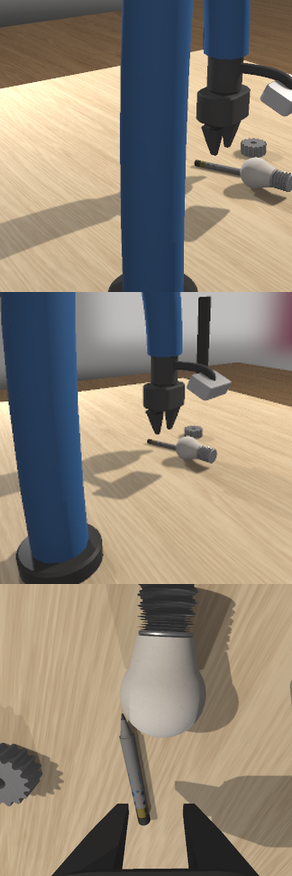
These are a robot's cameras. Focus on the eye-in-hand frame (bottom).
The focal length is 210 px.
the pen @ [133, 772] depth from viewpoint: 0.143 m
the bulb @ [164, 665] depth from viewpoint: 0.086 m
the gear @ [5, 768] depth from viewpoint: 0.137 m
